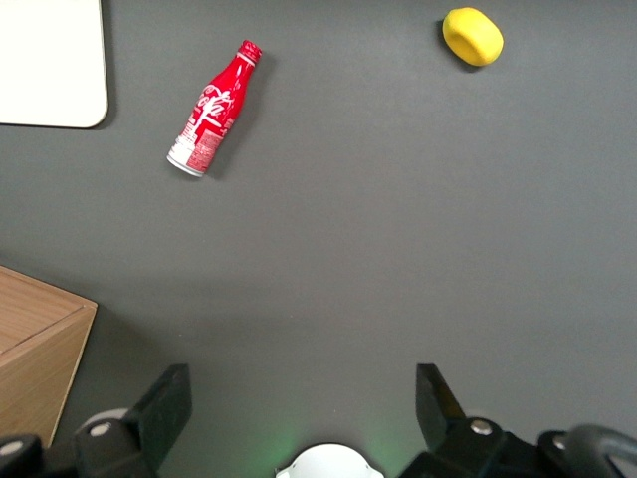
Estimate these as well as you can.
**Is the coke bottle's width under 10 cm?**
yes

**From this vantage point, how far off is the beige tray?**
51.6 cm

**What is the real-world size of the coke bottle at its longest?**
18.7 cm

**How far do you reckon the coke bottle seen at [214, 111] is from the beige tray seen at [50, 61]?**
24.6 cm

